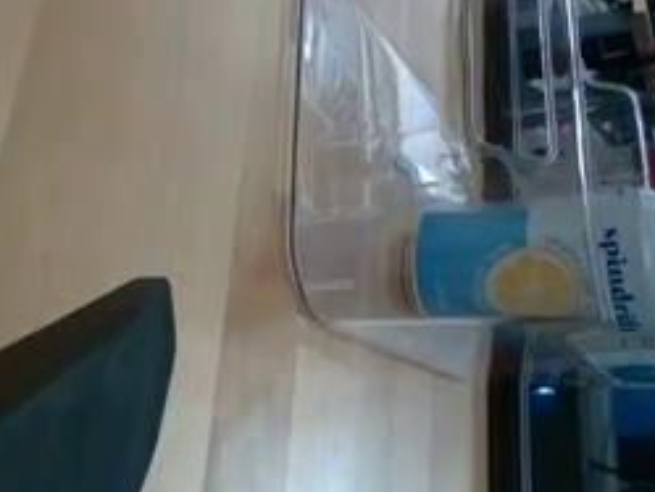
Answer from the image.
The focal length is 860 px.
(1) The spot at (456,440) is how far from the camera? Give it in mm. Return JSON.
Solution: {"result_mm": 436}
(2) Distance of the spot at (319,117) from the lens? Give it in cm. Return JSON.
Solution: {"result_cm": 32.7}
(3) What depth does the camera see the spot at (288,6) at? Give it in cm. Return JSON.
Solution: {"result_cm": 31.7}
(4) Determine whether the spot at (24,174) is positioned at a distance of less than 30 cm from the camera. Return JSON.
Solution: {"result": true}
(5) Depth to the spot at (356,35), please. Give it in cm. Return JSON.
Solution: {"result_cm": 33.0}
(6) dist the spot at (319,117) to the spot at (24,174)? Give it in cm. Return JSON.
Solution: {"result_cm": 15.4}
